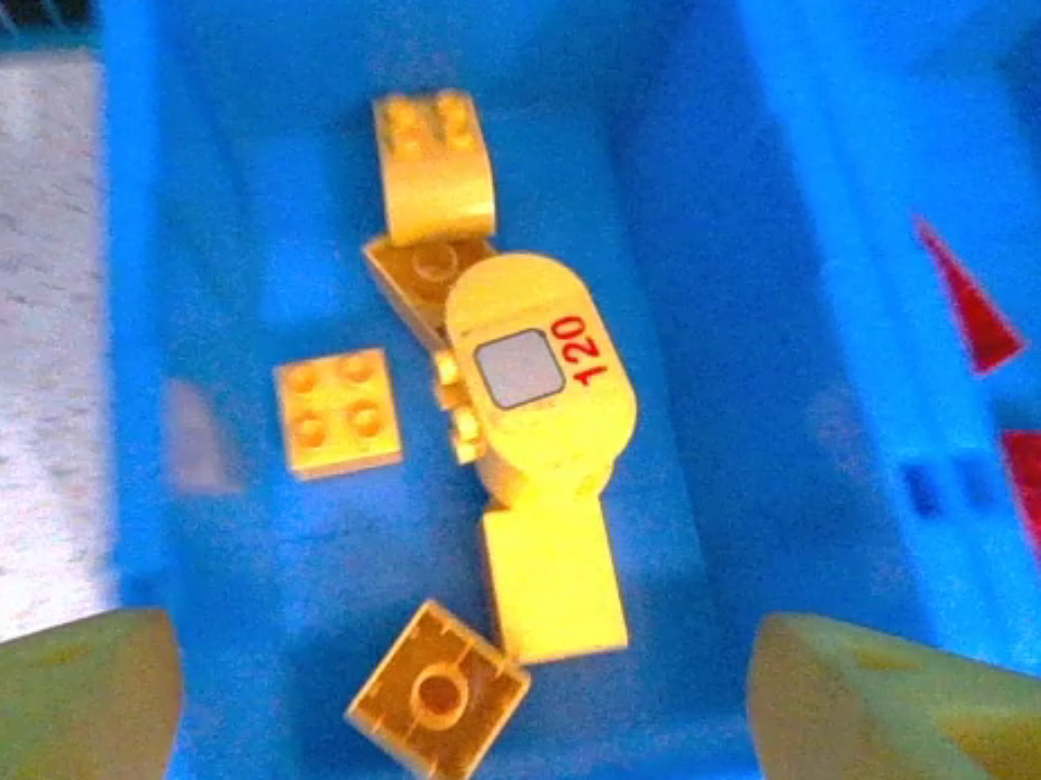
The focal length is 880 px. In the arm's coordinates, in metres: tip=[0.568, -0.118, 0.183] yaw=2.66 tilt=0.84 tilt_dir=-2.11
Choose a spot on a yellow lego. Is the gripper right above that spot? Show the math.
Yellow lego: pixel (435, 704)
Going straight down, the gripper lands at: (426, 666)
Offset right in the image ≈ 0.002 m
Offset up in the image ≈ -0.008 m
Image right, in the arm's axes = (cos(yaw), sin(yaw)) = (cos(2.66), sin(2.66)) = (-0.886, 0.463)
Image up, in the arm's axes = (-sin(yaw), cos(yaw)) = (-0.463, -0.886)
Move = offset right × image right + offset up × image up = 0.002 × (-0.886, 0.463) + (-0.008) × (-0.463, -0.886) = (0.002, 0.008) m
Goal = tip + move = (0.568, -0.118) + (0.002, 0.008) = (0.570, -0.110) m
Distance to move = √(0.002² + 0.008²) = 0.008 m
Lined up (within 0.02 m)? 0.008 < 0.02, so yes
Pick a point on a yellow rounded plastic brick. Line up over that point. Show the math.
Yellow rounded plastic brick: pixel (533, 390)
Going straight down, the gripper lands at: (426, 666)
Offset right in the image ≈ 0.023 m
Offset up in the image ≈ 0.063 m
Image right, in the arm's axes = (cos(yaw), sin(yaw)) = (cos(2.66), sin(2.66)) = (-0.886, 0.463)
Image up, in the arm's axes = (-sin(yaw), cos(yaw)) = (-0.463, -0.886)
Move = offset right × image right + offset up × image up = 0.023 × (-0.886, 0.463) + 0.063 × (-0.463, -0.886) = (-0.050, -0.045) m
Goal = tip + move = (0.568, -0.118) + (-0.050, -0.045) = (0.518, -0.163) m
Distance to move = √((-0.050)² + (-0.045)²) = 0.067 m
Lined up already (within 0.02 m)? 0.067 ≥ 0.02, so no
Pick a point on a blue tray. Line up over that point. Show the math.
Blue tray: pixel (754, 37)
Going straight down, the gripper lands at: (426, 666)
Offset right in the image ≈ 0.068 m
Offset up in the image ≈ 0.130 m
Image right, in the arm's axes = (cos(yaw), sin(yaw)) = (cos(2.66), sin(2.66)) = (-0.886, 0.463)
Image up, in the arm's axes = (-sin(yaw), cos(yaw)) = (-0.463, -0.886)
Move = offset right × image right + offset up × image up = 0.068 × (-0.886, 0.463) + 0.130 × (-0.463, -0.886) = (-0.120, -0.084) m
Goal = tip + move = (0.568, -0.118) + (-0.120, -0.084) = (0.448, -0.202) m
Distance to move = √((-0.120)² + (-0.084)²) = 0.146 m
Lined up already (within 0.02 m)? 0.146 ≥ 0.02, so no
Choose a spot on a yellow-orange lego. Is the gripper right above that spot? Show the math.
Yellow-orange lego: pixel (435, 158)
Going straight down, the gripper lands at: (426, 666)
Offset right in the image ≈ 0.000 m
Offset up in the image ≈ 0.142 m
Image right, in the arm's axes = (cos(yaw), sin(yaw)) = (cos(2.66), sin(2.66)) = (-0.886, 0.463)
Image up, in the arm's axes = (-sin(yaw), cos(yaw)) = (-0.463, -0.886)
Move = offset right × image right + offset up × image up = 0.000 × (-0.886, 0.463) + 0.142 × (-0.463, -0.886) = (-0.066, -0.126) m
Goal = tip + move = (0.568, -0.118) + (-0.066, -0.126) = (0.502, -0.244) m
Distance to move = √((-0.066)² + (-0.126)²) = 0.142 m
Lined up (within 0.02 m)? 0.142 ≥ 0.02, so no
